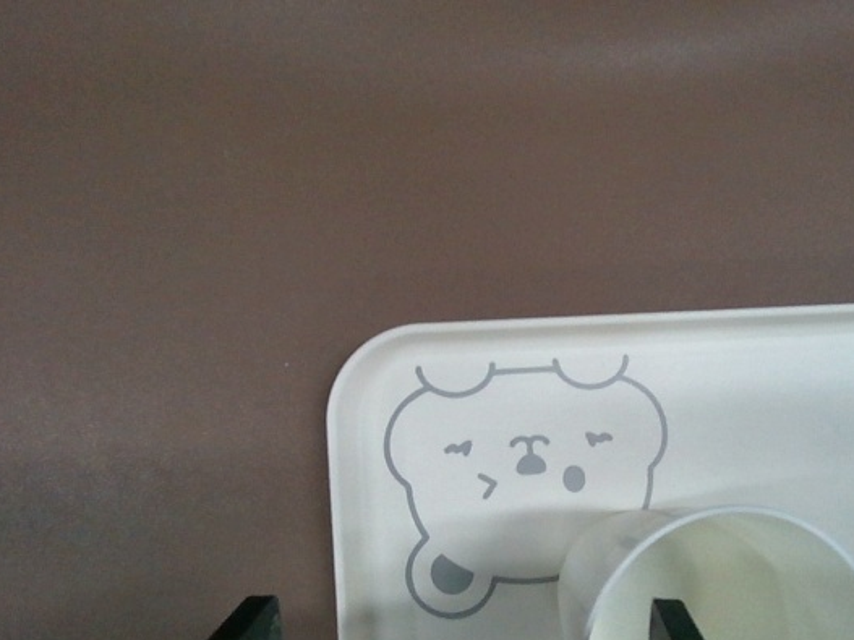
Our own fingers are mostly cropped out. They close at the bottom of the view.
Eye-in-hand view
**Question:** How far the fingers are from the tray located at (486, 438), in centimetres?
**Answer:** I estimate 7.9 centimeters.

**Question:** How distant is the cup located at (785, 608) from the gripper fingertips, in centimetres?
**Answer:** It's 11.0 centimeters.

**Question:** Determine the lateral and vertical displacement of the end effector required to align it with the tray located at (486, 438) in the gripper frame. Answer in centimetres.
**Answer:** The gripper should go 0.4 centimeters right and 4.1 centimeters up.

